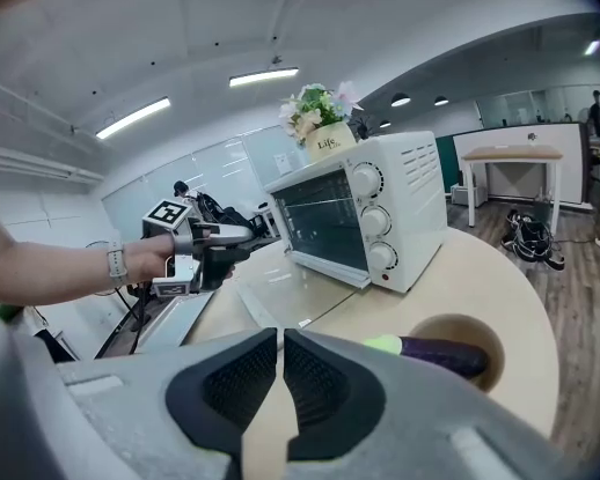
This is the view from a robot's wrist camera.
Find the depth of the spot at pixel (300, 126).
1) 0.60 metres
2) 0.39 metres

2)

Please report the distance between the lens and the spot at pixel (314, 246).
1) 0.52 metres
2) 0.25 metres

1)

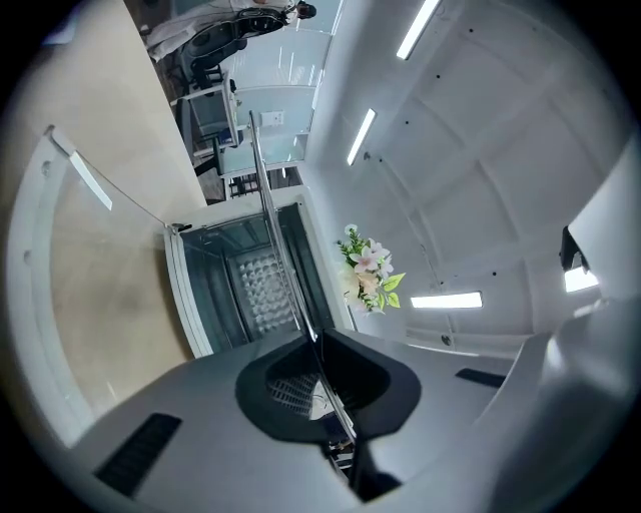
Find the depth of the spot at pixel (354, 129).
1) 0.64 metres
2) 2.91 metres
3) 1.36 metres

2)

Please report the distance between the lens and the spot at pixel (406, 207).
1) 2.00 metres
2) 3.00 metres

2)

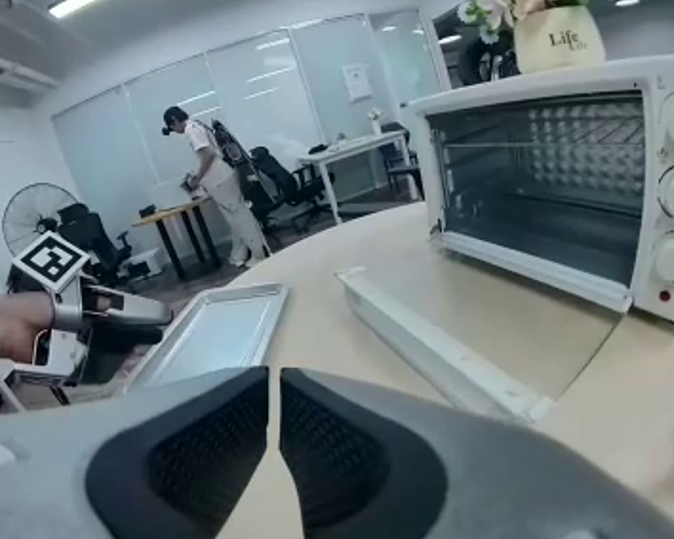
Find the depth of the spot at pixel (86, 269).
1) 0.26 metres
2) 0.17 metres
3) 0.11 metres

1)

Please report the distance between the lens and the spot at pixel (408, 189).
1) 3.51 metres
2) 1.89 metres

1)

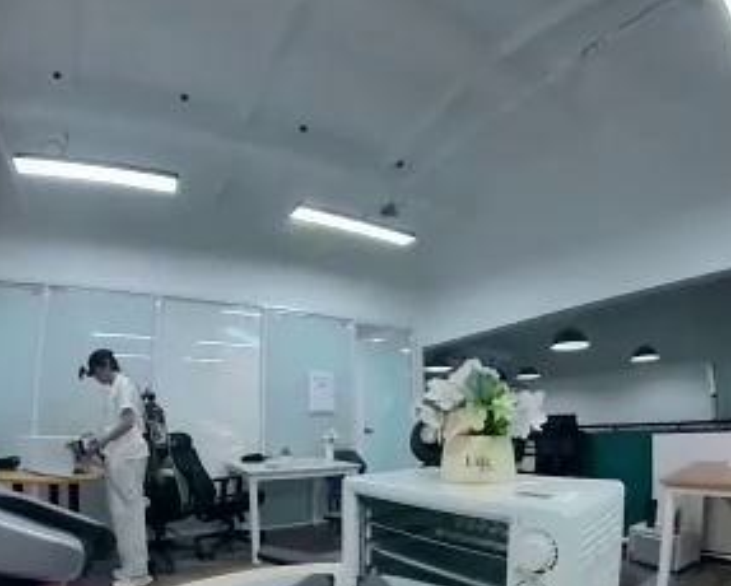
Find the depth of the spot at pixel (340, 75).
1) 13.19 metres
2) 3.11 metres
3) 27.17 metres
4) 6.40 metres

2)

Please report the distance between the lens and the spot at pixel (100, 391).
1) 3.06 metres
2) 1.40 metres

1)

